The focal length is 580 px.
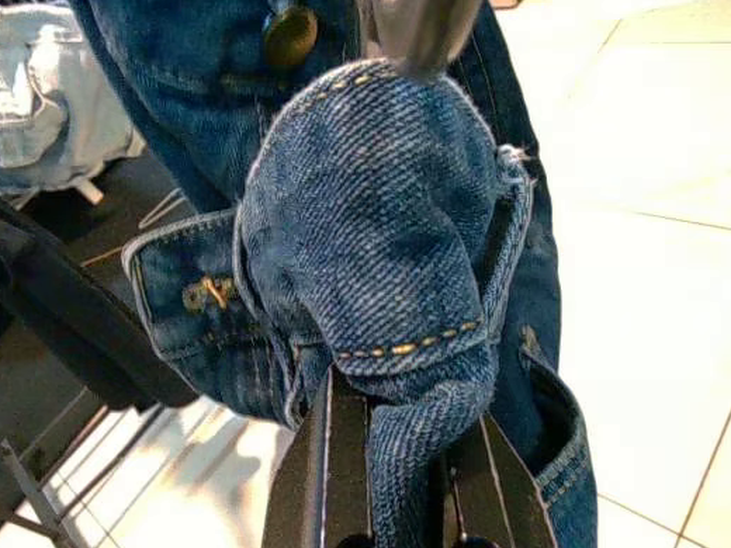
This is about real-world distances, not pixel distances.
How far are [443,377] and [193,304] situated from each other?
0.312ft

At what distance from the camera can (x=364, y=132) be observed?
0.242ft

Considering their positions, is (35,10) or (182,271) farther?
(35,10)

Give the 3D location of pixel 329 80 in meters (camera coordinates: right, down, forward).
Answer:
(-0.005, -0.025, 0.074)

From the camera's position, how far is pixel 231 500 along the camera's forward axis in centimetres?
103.0

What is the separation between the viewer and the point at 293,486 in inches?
2.88

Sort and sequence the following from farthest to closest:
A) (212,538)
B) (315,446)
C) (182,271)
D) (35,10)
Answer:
(212,538)
(35,10)
(182,271)
(315,446)

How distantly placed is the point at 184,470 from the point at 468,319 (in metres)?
1.165

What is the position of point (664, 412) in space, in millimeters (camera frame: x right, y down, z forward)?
(455, 211, 862)

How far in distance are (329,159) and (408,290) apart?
0.021 metres

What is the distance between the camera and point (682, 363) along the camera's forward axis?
2.930 feet

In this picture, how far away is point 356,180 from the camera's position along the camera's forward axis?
77 mm

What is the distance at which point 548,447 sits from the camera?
116mm

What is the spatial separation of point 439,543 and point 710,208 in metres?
1.158

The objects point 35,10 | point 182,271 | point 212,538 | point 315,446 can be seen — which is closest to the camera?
point 315,446

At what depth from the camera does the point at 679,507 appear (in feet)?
2.571

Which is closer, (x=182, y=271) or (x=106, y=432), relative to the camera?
(x=182, y=271)

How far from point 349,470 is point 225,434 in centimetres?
112.8

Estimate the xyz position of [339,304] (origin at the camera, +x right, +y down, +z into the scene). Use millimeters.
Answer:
(-4, 4, 80)

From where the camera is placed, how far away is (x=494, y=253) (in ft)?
0.299

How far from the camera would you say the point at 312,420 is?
7.9 cm

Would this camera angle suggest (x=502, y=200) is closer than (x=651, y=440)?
Yes

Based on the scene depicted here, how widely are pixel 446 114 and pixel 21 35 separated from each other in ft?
2.730
